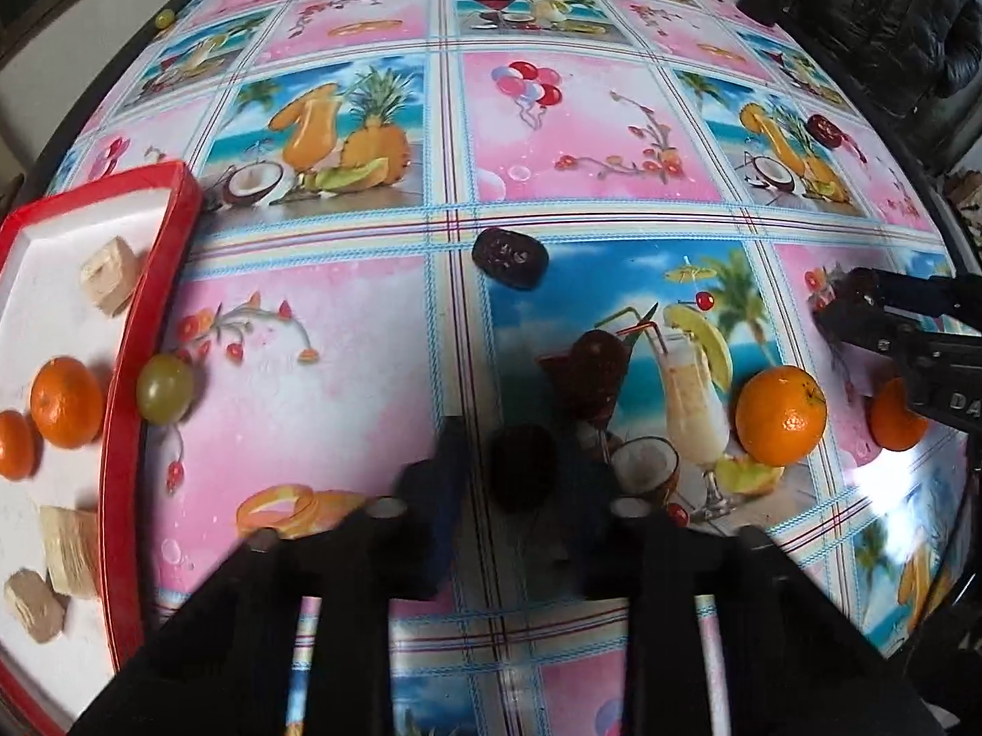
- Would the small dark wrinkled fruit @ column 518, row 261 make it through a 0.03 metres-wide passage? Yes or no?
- Yes.
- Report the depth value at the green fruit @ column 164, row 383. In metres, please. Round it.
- Roughly 0.11 metres.
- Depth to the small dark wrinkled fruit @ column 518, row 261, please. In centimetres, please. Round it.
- Roughly 14 centimetres.
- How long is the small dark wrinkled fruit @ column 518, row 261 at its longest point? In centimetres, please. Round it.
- Roughly 3 centimetres.
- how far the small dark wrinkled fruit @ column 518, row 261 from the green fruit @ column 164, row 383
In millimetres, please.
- Roughly 133 millimetres.
